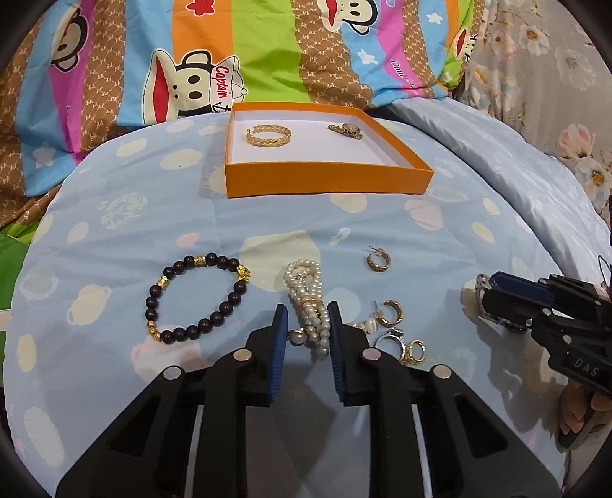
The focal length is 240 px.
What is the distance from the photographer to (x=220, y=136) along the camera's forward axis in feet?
0.88

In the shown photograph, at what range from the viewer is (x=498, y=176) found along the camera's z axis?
292mm

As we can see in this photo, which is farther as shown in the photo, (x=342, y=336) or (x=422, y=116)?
(x=422, y=116)

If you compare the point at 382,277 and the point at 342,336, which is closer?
the point at 342,336

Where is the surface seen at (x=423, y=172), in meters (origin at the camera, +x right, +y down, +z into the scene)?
(0.121, -0.078, 0.212)

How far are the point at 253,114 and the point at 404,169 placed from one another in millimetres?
240

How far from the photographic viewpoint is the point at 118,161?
22.0 cm

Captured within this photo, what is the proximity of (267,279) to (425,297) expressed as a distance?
0.360 ft

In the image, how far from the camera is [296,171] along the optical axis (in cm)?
18.5

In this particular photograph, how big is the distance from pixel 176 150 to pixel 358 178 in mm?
216

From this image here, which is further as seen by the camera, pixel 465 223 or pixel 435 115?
pixel 435 115

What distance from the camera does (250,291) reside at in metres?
0.14

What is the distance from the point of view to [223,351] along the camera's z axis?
112 millimetres

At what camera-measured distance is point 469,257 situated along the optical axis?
18.2 centimetres

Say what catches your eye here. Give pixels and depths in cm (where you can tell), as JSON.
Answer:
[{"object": "gold bangle", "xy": [268, 134]}, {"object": "floral cloth", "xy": [555, 96]}, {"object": "orange box", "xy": [329, 182], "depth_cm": 20.0}, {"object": "pearl bracelet", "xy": [306, 295]}, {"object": "black bead bracelet", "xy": [199, 303]}, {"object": "striped cartoon-monkey blanket", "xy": [268, 58], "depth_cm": 37.2}]

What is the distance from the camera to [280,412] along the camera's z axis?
0.314ft

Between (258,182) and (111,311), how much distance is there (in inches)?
5.85

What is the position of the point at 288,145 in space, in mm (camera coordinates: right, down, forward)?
(-21, -126, 269)
